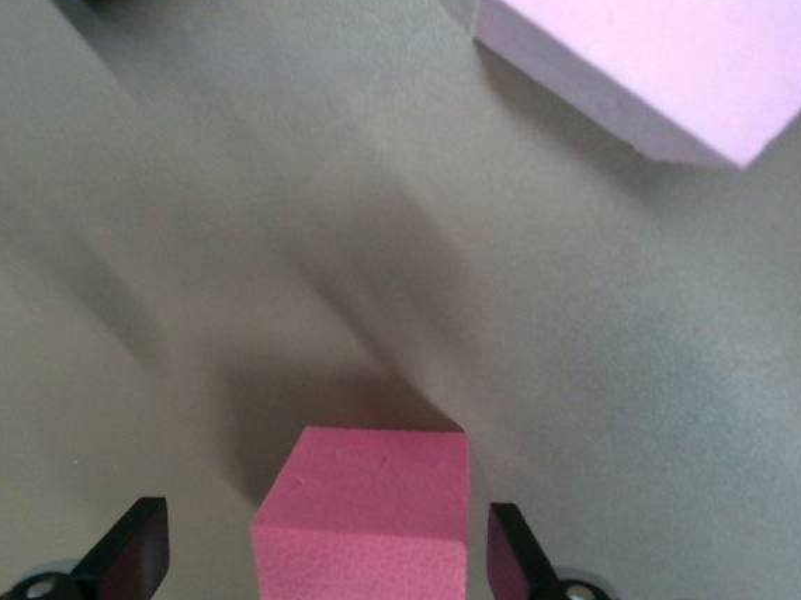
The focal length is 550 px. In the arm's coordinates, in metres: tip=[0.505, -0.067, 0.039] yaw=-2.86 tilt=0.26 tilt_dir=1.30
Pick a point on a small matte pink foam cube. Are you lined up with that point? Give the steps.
Small matte pink foam cube: at (360, 526)
Where the gripper would land: (328, 530)
Offset right in the picture: about 0.012 m
Offset up in the picture: about 0.011 m
Picture right, in the arm's axes = (cos(yaw), sin(yaw)) = (cos(-2.86), sin(-2.86)) = (-0.961, -0.278)
Picture up, in the arm's axes = (-sin(yaw), cos(yaw)) = (0.278, -0.961)
Move = offset right * picture right + offset up * picture up = 0.012 * (-0.961, -0.278) + 0.011 * (0.278, -0.961) = (-0.008, -0.014) m
Target = tip + move = (0.505, -0.067) + (-0.008, -0.014) = (0.497, -0.081) m
Distance to move = sqrt((-0.008)^2 + (-0.014)^2) = 0.016 m
Lined up (within 0.02 m)? 0.016 < 0.02, so yes
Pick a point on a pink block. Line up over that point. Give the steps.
Pink block: at (690, 69)
Where the gripper would land: (328, 530)
Offset right in the picture: about 0.077 m
Offset up in the picture: about 0.122 m
Picture right, in the arm's axes = (cos(yaw), sin(yaw)) = (cos(-2.86), sin(-2.86)) = (-0.961, -0.278)
Picture up, in the arm's axes = (-sin(yaw), cos(yaw)) = (0.278, -0.961)
Move = offset right * picture right + offset up * picture up = 0.077 * (-0.961, -0.278) + 0.122 * (0.278, -0.961) = (-0.040, -0.139) m
Target = tip + move = (0.505, -0.067) + (-0.040, -0.139) = (0.465, -0.206) m
Distance to move = sqrt((-0.040)^2 + (-0.139)^2) = 0.145 m
Lined up to begin with (within 0.02 m)? 0.145 >= 0.02, so no
